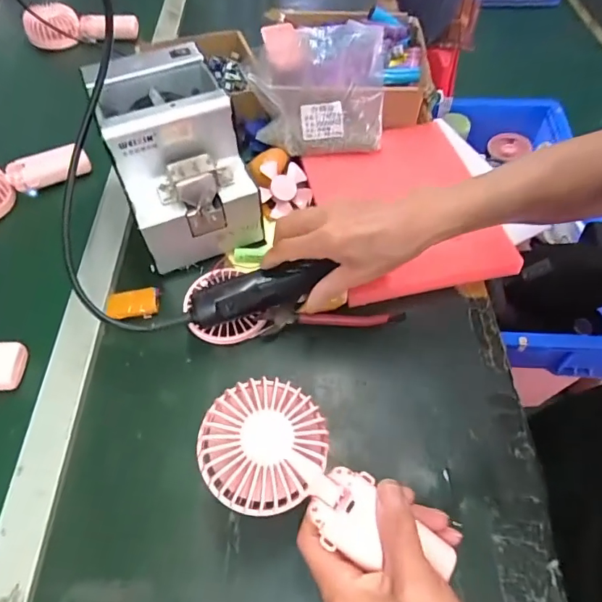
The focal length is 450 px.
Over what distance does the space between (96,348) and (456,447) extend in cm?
34.0

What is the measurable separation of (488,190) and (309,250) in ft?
0.530

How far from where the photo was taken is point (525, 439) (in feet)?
1.293

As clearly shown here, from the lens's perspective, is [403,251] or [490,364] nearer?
[403,251]

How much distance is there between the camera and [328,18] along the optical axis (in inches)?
26.51

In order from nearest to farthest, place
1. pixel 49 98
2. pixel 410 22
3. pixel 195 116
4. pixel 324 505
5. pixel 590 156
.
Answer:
pixel 324 505
pixel 590 156
pixel 195 116
pixel 410 22
pixel 49 98

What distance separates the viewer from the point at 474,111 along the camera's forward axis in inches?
35.96

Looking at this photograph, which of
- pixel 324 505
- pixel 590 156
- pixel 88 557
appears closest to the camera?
pixel 324 505

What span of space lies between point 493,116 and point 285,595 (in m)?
0.921

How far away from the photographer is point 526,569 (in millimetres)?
341

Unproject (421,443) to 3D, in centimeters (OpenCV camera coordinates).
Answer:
(10.6, 12.5, 39.9)

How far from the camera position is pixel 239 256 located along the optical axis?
50.7 centimetres

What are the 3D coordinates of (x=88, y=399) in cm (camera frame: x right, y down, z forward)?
(-18.8, 8.7, 40.3)

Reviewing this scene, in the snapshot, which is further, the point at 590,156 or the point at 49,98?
the point at 49,98

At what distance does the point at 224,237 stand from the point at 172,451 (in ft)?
0.736

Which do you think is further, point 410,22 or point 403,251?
point 410,22

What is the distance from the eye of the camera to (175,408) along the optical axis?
0.419m

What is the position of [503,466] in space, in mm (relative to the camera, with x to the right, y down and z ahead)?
(171, 139, 383)

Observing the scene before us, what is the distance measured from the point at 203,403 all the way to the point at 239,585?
0.152 m

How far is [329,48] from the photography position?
52.5 centimetres

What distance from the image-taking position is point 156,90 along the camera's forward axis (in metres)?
0.467

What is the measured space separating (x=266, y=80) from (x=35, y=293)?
0.477 m

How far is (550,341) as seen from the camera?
63.9 cm
